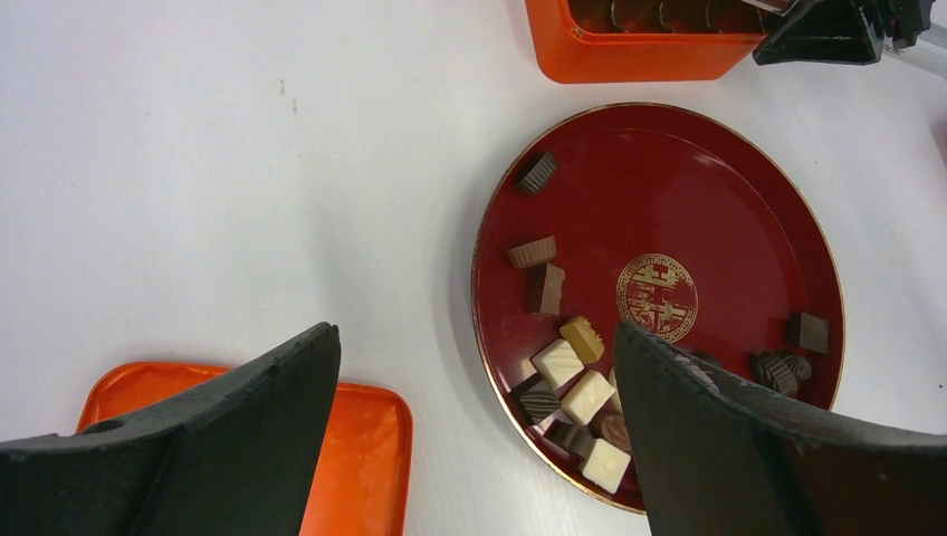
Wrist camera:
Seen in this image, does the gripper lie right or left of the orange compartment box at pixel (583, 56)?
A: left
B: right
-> A
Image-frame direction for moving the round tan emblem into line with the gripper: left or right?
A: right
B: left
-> B
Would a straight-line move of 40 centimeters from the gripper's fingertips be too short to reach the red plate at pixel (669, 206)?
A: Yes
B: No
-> B
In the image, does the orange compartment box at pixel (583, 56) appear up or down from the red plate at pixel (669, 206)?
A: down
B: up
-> B
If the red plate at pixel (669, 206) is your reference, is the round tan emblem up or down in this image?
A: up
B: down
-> B
